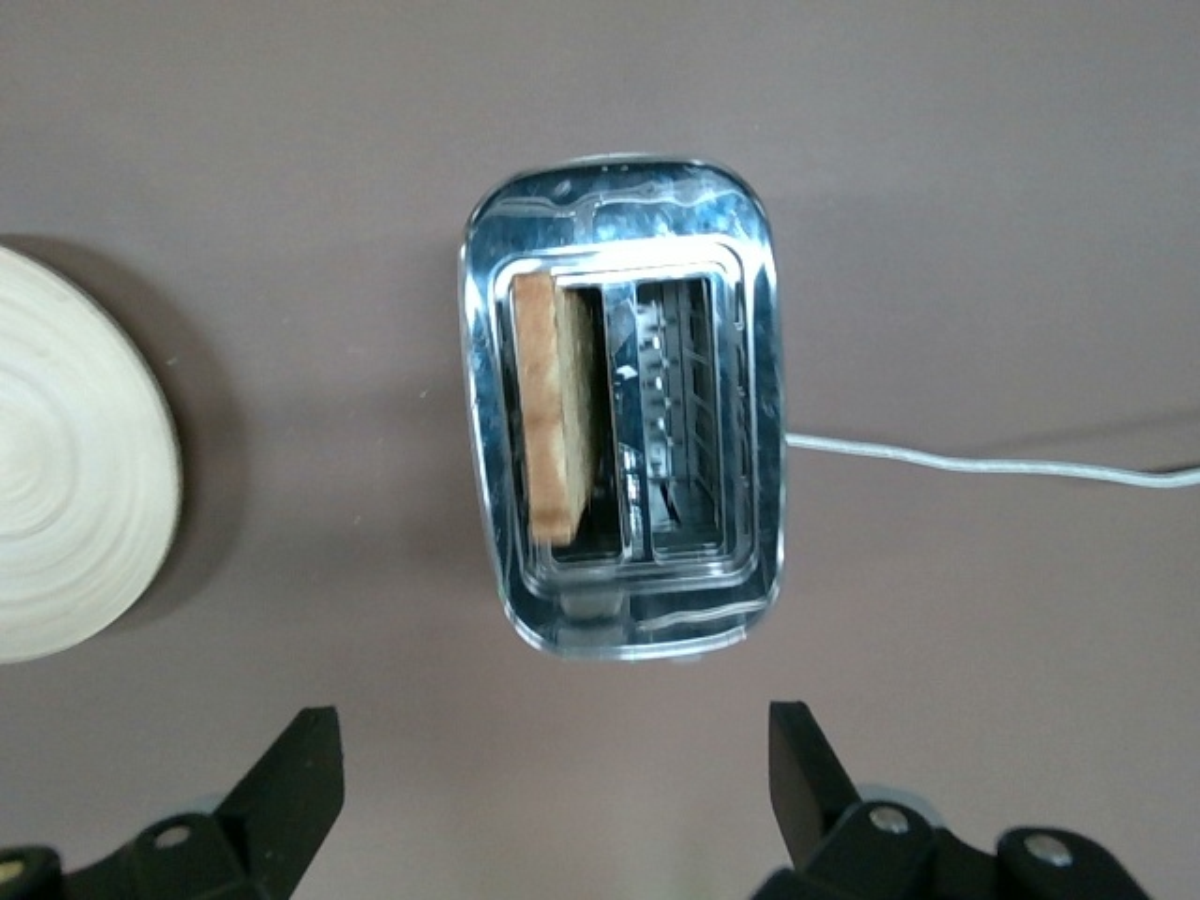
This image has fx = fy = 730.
Prompt: What's the toaster @ (617, 617)'s width? No need to be exact.
Response: 15 cm.

Prompt: Work out how far the toaster @ (617, 617) is from the camera's viewpoint. No need to be exact.
Response: 37 cm.

Prompt: how long the toaster @ (617, 617) is? No need to be exact.
Response: 25 cm.

